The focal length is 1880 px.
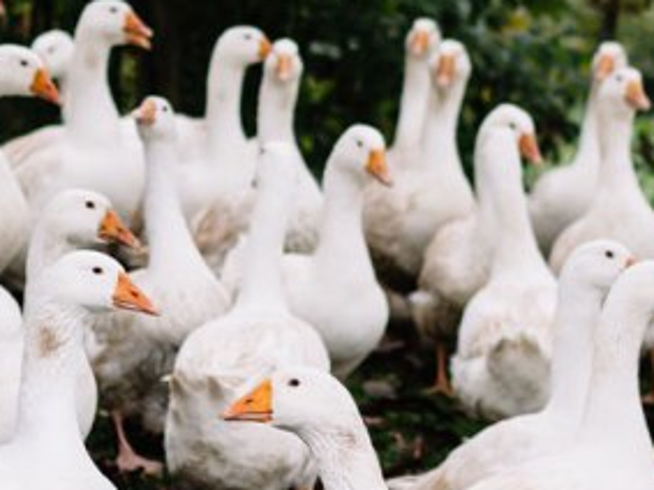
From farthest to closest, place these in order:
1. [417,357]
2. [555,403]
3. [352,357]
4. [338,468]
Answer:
1. [417,357]
2. [352,357]
3. [555,403]
4. [338,468]

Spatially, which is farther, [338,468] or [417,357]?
[417,357]

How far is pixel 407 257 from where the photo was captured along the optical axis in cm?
992

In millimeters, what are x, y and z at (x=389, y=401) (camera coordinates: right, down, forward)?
(306, 765, 9209)

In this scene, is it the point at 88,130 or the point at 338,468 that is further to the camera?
the point at 88,130

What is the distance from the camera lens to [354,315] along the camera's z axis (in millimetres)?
8154

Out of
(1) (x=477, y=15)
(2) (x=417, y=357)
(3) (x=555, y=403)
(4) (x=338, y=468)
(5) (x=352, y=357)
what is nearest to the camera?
(4) (x=338, y=468)

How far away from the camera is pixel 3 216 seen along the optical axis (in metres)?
8.38

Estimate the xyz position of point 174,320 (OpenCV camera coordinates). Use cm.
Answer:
(-62, 31, 773)

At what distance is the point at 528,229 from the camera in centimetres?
869

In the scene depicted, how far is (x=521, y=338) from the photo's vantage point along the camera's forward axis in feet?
26.3

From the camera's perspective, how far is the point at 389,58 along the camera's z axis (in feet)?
38.4

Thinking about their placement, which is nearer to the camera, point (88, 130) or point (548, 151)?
point (88, 130)

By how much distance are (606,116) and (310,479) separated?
3.26 m

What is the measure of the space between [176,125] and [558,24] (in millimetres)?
5583

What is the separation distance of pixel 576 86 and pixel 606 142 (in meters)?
2.58

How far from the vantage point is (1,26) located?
12429 mm

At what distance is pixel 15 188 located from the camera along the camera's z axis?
856cm

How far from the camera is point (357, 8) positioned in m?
11.8

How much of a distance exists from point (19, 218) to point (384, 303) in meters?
1.68

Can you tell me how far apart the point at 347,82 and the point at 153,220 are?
4.32 m

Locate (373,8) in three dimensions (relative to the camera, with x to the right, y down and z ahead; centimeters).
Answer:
(29, -147, 1180)

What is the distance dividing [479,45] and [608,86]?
82.2 inches
